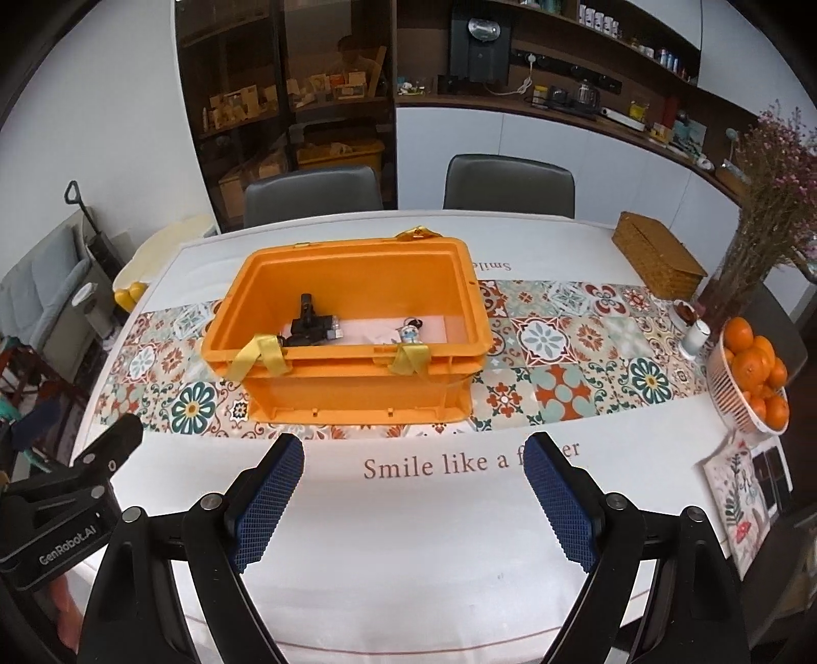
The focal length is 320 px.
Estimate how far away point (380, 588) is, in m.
0.26
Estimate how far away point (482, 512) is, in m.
0.32
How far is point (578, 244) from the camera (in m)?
0.67
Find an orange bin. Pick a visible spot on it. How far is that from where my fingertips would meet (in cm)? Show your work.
Where the fingertips would meet: at (416, 438), depth ~ 12.9 cm
Orange bin: at (356, 280), depth ~ 42.1 cm
Forward = object depth - fingertip depth = 42.1 - 12.9 = 29.2 cm
Right of the fingertips ~ -8.0 cm
Down from the fingertips ~ -13.5 cm
Straight-line distance = sqrt(forward**2 + right**2 + down**2) = sqrt(29.2**2 + (-8.0)**2 + (-13.5)**2) = 33.1 cm
